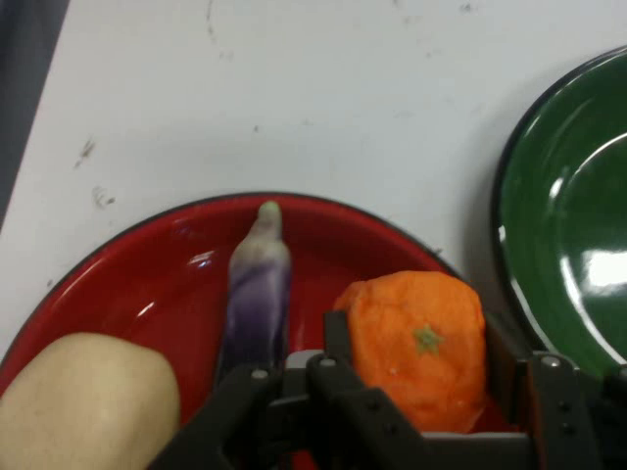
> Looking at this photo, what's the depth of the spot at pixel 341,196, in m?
0.327m
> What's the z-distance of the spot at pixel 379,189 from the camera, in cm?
32.5cm
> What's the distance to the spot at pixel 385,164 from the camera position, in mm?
331mm
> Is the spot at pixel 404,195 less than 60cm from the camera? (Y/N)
Y
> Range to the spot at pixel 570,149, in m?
0.305m
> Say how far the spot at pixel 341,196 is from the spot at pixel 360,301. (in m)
0.157m
